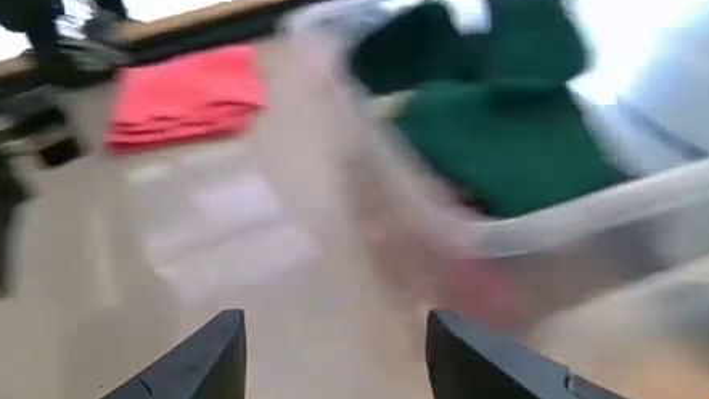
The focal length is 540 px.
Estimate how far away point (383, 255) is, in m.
0.406
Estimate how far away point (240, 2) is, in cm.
74.6
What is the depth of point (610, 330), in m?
0.339
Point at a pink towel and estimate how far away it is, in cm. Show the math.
Pixel: (192, 97)
Edge pixels: (111, 113), (260, 83)
Size in pixels = √((260 − 111)² + (113 − 83)²) = 152 px
Physical size ≈ 16.5 cm
Distance from the camera = focal length × physical size / size in pixels = 540 × 16.5 / 152 = 58.6 cm
